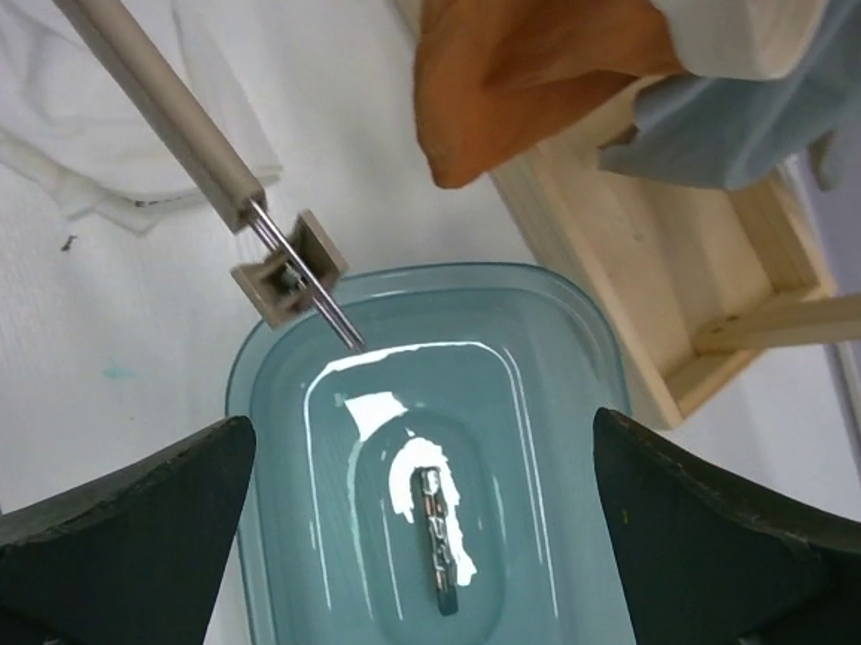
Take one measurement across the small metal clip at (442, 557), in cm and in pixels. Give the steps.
Real span ≈ 10.2 cm
Opposite edges: (429, 468), (451, 613)
Span in the image = √((451 − 429)² + (613 − 468)²) = 147 px
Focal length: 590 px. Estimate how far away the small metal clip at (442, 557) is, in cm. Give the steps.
Distance = focal length × real span / span in the image = 590 × 10.2 / 147 = 40.9 cm
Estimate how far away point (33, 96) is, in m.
0.35
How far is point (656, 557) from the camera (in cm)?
10.4
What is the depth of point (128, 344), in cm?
37.0
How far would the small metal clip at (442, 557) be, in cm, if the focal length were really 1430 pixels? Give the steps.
Distance = focal length × real span / span in the image = 1430 × 10.2 / 147 = 99.2 cm
